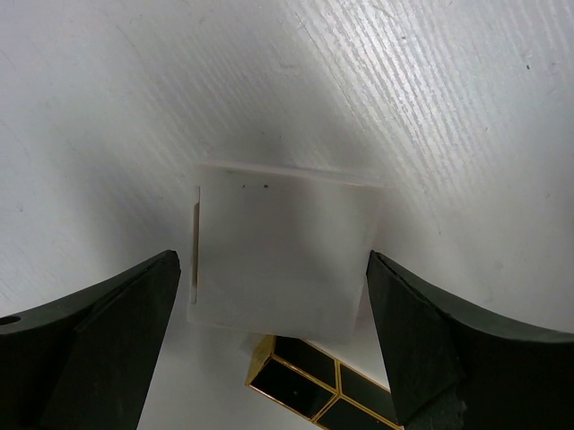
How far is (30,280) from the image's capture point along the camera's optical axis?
17.6 cm

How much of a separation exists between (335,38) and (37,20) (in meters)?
0.114

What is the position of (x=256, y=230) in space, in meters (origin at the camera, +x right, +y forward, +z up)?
(-0.013, 0.141, -0.004)

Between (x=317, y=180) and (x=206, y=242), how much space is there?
52 millimetres

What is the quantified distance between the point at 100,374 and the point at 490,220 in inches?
5.89

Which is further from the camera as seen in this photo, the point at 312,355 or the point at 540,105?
the point at 312,355

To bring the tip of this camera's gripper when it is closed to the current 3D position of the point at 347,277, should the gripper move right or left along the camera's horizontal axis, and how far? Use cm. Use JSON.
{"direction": "right", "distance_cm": 3.2}

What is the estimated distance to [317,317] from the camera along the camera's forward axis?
0.155 m

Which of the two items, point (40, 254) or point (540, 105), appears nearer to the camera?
point (540, 105)

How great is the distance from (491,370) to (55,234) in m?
0.181

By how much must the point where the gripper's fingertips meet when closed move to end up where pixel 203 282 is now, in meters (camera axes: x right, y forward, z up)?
(-0.030, 0.002, -0.010)

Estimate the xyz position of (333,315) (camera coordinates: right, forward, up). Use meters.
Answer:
(0.020, 0.155, -0.042)

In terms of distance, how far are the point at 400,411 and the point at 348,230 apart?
0.213 ft

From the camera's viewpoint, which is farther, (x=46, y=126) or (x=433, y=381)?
(x=46, y=126)

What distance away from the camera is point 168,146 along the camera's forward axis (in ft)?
0.481

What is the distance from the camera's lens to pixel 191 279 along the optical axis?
153 millimetres

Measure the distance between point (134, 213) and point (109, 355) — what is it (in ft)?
0.263

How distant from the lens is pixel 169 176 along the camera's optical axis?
5.95 inches

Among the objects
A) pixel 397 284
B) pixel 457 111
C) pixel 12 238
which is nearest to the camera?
pixel 397 284

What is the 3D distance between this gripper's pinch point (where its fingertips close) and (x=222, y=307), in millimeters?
32

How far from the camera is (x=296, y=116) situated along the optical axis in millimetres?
138

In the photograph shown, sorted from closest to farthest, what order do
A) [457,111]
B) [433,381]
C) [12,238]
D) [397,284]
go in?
[433,381] → [397,284] → [457,111] → [12,238]

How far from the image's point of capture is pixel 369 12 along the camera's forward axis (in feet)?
0.407

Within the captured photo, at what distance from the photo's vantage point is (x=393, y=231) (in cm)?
15.1

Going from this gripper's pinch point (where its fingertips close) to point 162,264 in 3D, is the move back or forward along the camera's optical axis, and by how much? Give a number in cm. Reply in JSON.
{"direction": "back", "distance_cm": 2.0}

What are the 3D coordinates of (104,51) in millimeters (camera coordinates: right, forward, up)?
(-71, 136, 66)

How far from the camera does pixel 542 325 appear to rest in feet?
0.529
